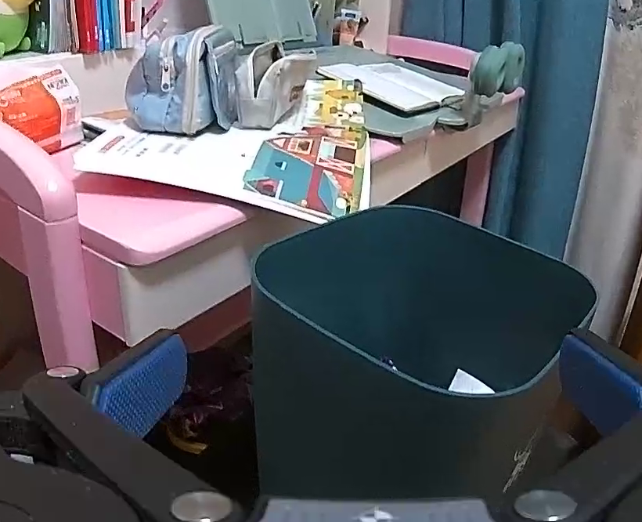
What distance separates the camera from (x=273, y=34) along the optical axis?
1099 mm

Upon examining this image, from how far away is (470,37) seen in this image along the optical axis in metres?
1.371

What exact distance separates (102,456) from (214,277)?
46.7 centimetres

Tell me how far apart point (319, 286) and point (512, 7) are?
3.534 feet

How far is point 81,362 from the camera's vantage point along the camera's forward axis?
513 mm

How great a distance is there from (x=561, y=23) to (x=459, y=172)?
0.481 meters

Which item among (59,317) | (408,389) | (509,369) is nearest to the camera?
(408,389)

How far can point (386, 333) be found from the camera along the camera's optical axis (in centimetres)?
60.2

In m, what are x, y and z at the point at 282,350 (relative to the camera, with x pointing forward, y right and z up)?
(0.401, -0.027, -0.062)

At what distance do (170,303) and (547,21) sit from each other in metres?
1.160

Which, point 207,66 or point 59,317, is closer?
point 59,317

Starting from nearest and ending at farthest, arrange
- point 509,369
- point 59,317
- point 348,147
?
point 59,317, point 509,369, point 348,147

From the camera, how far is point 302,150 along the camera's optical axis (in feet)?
1.977

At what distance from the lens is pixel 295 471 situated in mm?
458

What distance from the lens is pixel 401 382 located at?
32.7 centimetres

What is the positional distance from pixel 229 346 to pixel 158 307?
56.9 centimetres

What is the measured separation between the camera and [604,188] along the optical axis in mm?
1284

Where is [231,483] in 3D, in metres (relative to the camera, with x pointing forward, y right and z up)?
(0.608, -0.101, -0.245)

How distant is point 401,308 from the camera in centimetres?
58.9

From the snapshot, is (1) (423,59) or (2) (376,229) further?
(1) (423,59)

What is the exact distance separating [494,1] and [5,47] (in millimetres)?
1133

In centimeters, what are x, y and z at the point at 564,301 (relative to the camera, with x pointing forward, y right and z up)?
(47.2, 20.6, -3.8)

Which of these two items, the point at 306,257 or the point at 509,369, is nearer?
the point at 306,257
